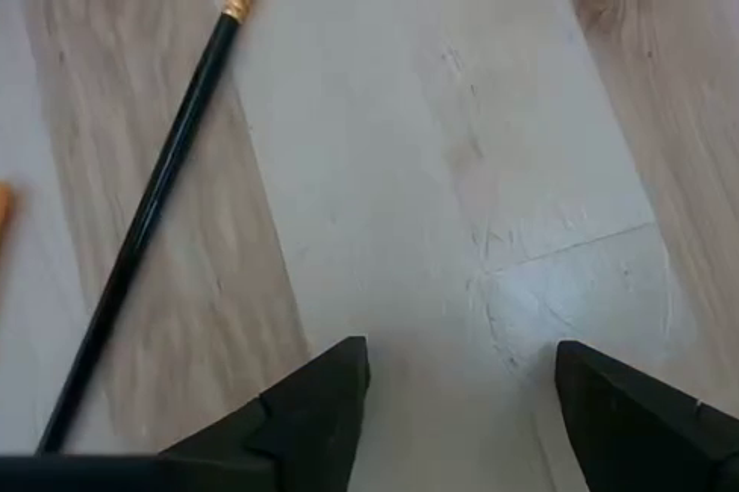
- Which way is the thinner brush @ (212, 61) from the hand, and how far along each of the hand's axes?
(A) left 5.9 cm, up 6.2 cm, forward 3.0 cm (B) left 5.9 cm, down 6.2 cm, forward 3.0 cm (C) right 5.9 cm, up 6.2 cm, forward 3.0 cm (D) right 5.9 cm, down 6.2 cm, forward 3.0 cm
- A
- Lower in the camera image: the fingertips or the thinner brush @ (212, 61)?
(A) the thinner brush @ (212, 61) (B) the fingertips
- B
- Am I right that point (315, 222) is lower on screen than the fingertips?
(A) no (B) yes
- A
